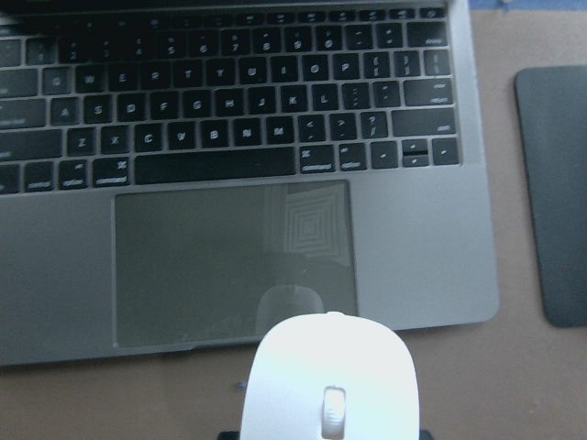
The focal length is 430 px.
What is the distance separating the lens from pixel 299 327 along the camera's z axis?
0.455 ft

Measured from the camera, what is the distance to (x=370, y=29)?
10.47 inches

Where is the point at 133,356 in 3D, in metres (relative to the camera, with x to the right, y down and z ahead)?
(-0.092, 0.077, 0.245)

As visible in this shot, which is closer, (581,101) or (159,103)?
(159,103)

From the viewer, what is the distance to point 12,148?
0.246 metres

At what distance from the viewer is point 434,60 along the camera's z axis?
0.874 feet

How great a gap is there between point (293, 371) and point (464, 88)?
0.706ft

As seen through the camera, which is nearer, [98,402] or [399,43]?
[98,402]

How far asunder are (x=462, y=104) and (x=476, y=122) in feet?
0.045

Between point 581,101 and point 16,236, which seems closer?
point 16,236

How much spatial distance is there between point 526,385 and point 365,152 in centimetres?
17.1

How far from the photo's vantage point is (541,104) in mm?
275

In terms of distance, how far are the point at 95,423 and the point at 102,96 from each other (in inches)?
7.41

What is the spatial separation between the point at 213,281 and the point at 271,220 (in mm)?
49

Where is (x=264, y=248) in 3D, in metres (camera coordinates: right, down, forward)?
(-0.017, 0.015, 0.250)

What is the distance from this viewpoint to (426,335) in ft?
0.841

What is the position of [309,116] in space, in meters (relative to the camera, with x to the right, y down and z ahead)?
(0.009, -0.064, 0.259)

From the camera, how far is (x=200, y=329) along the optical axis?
0.243 meters

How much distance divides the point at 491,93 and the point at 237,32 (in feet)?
0.544

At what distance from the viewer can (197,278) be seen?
0.246 meters

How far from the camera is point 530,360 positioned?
25.9cm
